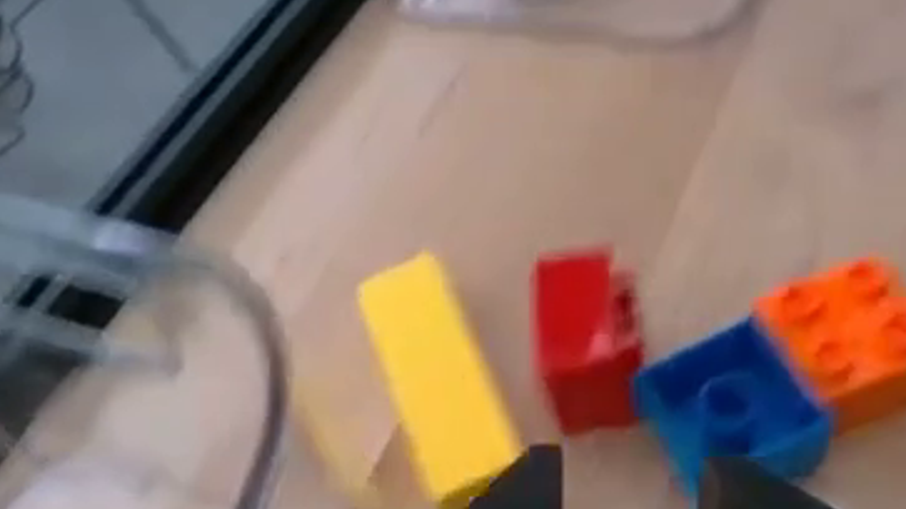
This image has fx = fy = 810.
max dimension of the red block at x=585, y=300	0.042 m
width across the red block at x=585, y=300	0.024 m
the yellow brick at x=462, y=437 distance from lens	0.192 m
